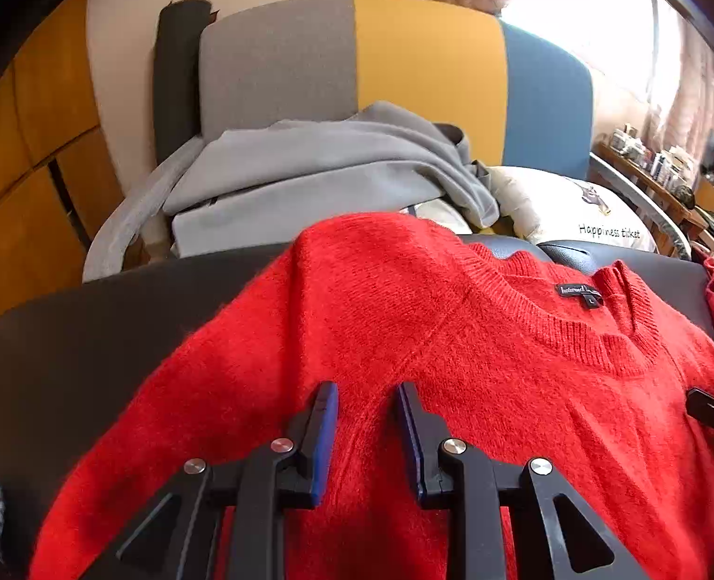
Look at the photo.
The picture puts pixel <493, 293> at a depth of 0.153 m.
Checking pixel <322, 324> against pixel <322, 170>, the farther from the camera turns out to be pixel <322, 170>.
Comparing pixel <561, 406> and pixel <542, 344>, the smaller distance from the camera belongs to pixel <561, 406>.
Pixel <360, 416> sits 0.109 m from the camera.
